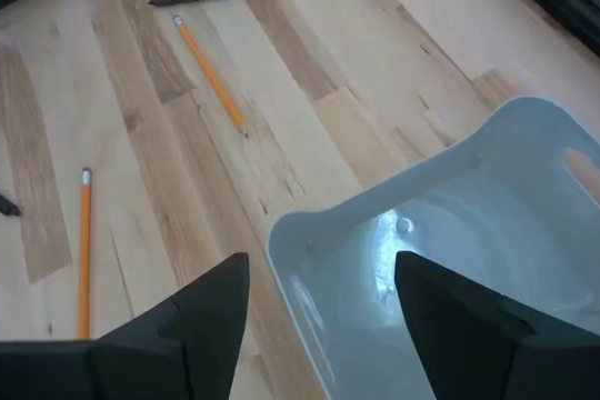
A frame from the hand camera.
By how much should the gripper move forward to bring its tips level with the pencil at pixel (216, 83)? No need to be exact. 0.29 meters
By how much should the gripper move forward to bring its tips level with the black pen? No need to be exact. 0.24 meters
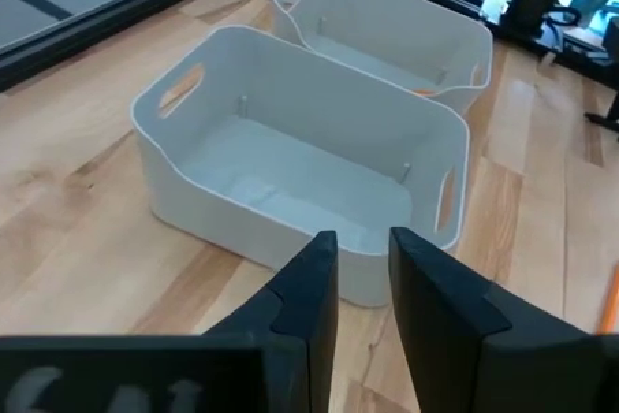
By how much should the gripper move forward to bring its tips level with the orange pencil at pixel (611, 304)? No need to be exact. 0.19 meters
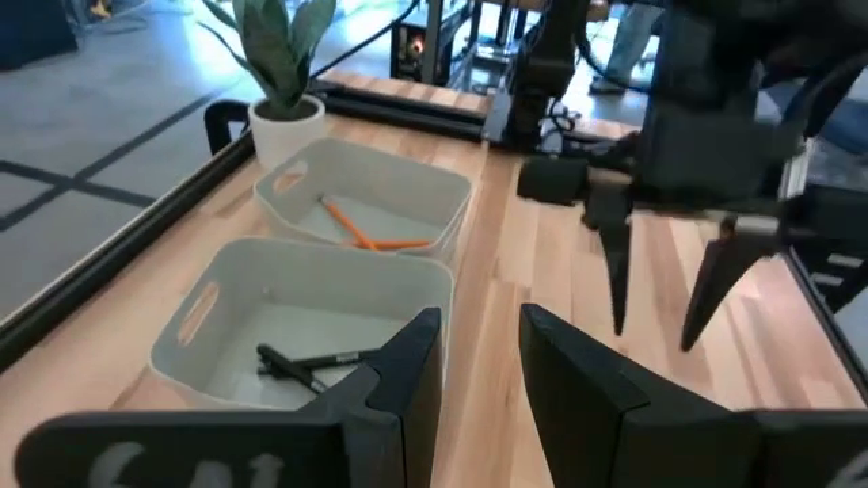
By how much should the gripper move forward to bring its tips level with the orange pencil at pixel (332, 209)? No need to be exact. 0.41 meters
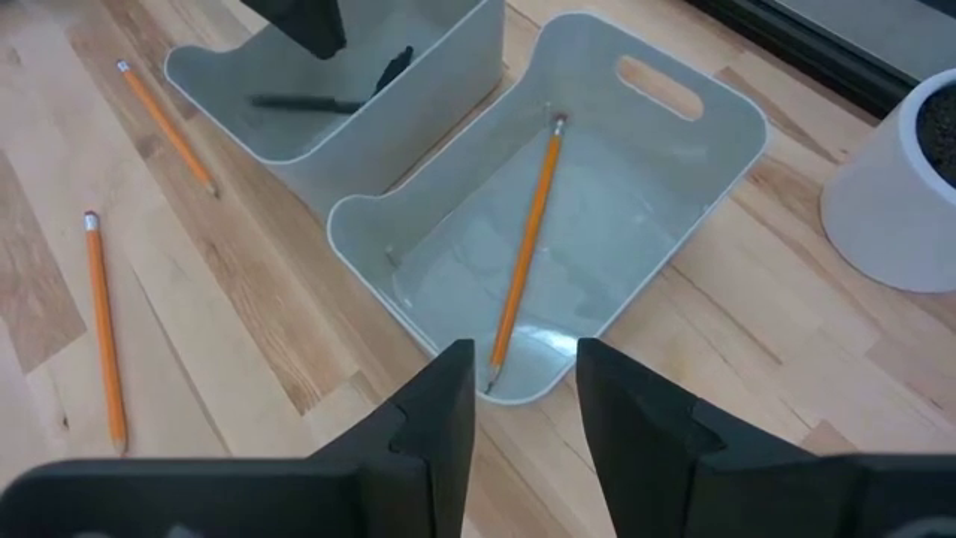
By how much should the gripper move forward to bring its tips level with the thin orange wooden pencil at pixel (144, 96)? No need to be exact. 0.33 meters
